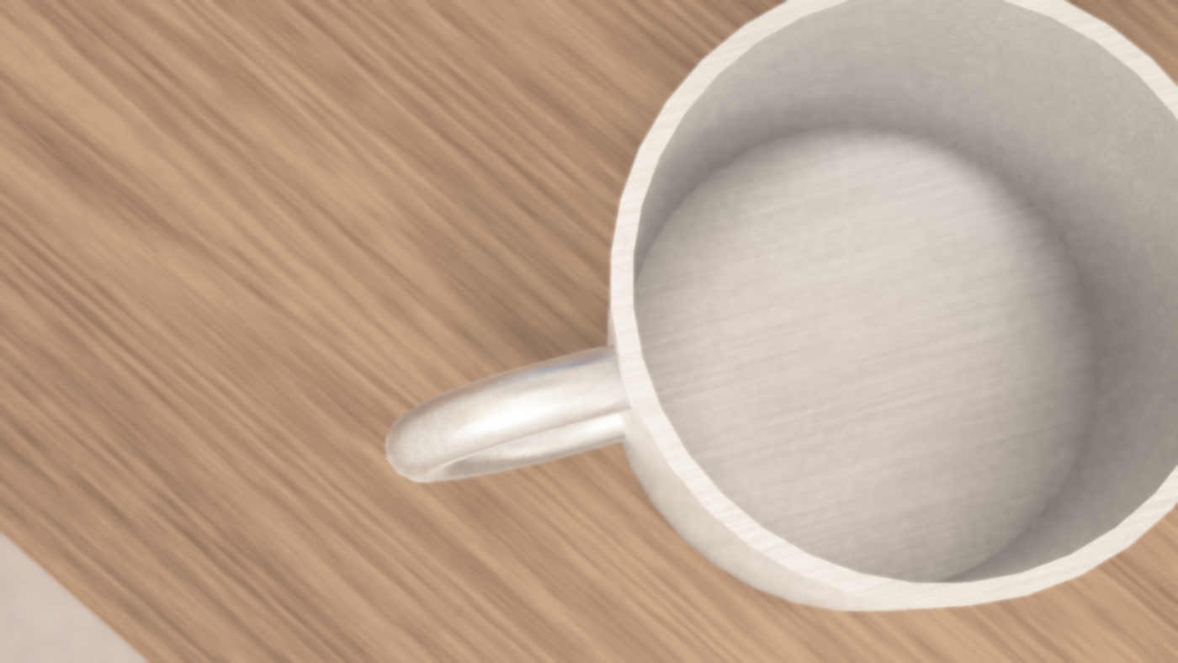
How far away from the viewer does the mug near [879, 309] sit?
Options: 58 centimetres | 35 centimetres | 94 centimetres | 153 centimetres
35 centimetres
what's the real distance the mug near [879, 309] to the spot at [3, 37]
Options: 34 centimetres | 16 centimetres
16 centimetres
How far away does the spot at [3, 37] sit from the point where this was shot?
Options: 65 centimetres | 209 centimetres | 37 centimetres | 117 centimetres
37 centimetres
